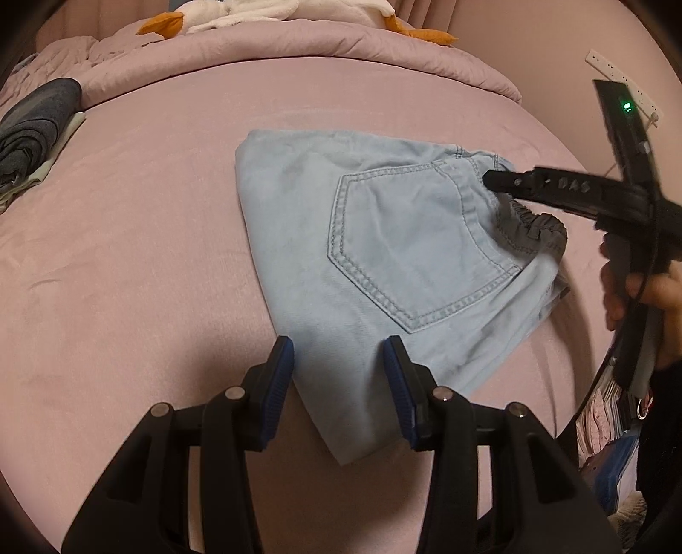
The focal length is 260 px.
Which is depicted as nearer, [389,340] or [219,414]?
[219,414]

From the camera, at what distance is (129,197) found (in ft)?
0.441

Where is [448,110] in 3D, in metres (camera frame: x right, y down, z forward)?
(0.159, -0.249, 0.306)

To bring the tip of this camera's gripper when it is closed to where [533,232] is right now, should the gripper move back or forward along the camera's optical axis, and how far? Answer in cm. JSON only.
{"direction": "forward", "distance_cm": 2.1}

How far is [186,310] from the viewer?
0.108 m

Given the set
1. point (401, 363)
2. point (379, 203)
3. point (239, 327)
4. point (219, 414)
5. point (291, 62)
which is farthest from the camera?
point (291, 62)

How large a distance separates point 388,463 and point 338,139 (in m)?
0.182

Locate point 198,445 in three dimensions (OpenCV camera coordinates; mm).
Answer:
(-43, 51, 58)

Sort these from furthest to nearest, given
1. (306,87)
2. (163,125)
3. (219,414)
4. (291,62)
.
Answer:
(291,62) → (306,87) → (163,125) → (219,414)

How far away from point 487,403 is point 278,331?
0.113 metres

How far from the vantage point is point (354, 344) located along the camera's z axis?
105mm

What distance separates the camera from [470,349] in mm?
114

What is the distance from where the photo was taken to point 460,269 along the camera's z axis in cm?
13.5

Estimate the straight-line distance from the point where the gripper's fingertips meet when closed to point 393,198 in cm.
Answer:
8.5

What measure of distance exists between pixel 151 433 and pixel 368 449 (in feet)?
0.261

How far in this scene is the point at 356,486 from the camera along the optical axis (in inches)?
3.26

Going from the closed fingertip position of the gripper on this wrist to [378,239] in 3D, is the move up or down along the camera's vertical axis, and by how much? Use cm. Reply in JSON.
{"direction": "up", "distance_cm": 5.4}

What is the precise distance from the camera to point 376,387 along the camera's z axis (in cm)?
9.9

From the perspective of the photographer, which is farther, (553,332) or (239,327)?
(553,332)

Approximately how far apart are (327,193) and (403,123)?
184 mm

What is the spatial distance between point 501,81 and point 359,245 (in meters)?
0.777

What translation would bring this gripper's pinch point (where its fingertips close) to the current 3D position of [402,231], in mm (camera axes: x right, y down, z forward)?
(33, -60, 5)

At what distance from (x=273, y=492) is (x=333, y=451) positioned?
3.2cm

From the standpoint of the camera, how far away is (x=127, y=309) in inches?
3.92

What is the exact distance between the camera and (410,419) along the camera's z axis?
6.6 cm

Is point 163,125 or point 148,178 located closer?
point 148,178

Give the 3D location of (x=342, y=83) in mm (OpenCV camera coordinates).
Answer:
(1, -264, 282)
